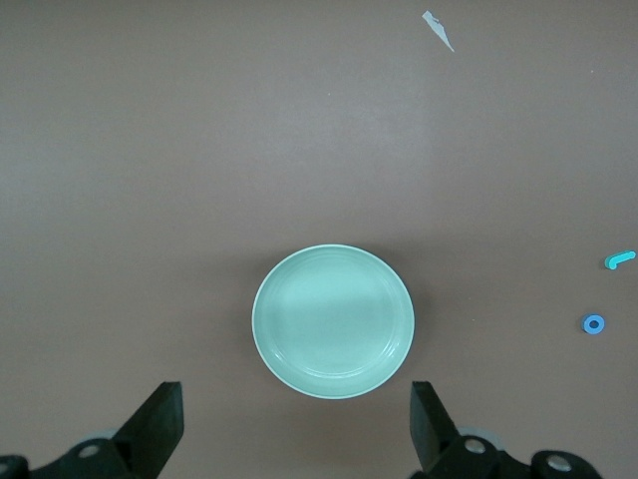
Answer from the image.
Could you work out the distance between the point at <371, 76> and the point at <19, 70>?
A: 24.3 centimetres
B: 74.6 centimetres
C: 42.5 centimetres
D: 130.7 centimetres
C
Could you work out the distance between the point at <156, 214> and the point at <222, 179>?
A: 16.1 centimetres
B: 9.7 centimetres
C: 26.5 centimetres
B
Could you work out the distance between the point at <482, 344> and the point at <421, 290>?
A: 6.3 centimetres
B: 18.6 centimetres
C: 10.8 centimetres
C
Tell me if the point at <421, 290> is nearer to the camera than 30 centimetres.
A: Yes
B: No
B
